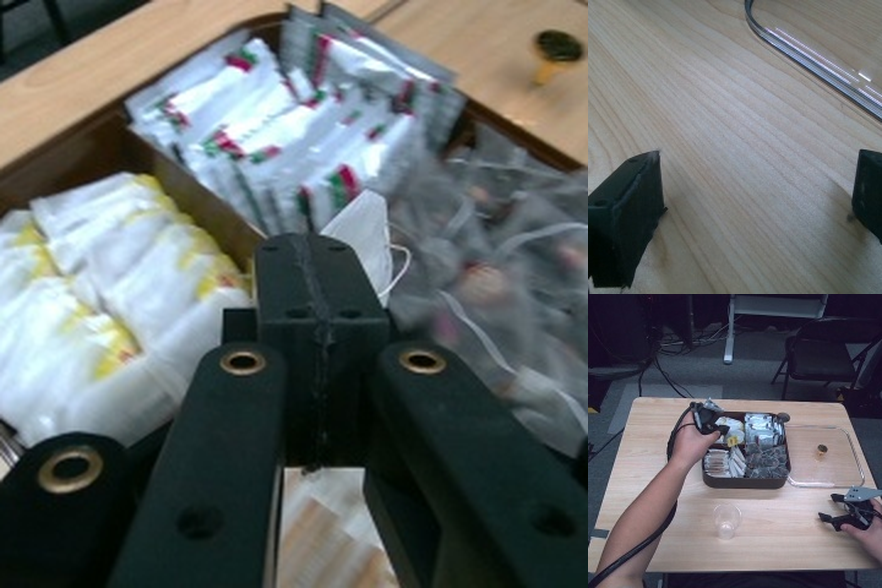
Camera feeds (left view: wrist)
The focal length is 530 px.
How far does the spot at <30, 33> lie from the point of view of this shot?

1392 mm.

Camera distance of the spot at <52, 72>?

338 mm.

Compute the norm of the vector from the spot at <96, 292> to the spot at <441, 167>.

165 mm.

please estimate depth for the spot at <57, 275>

230 mm.

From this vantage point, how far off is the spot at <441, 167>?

247 mm.

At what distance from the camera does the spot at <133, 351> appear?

220 mm.

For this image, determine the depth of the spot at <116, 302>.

221 mm.

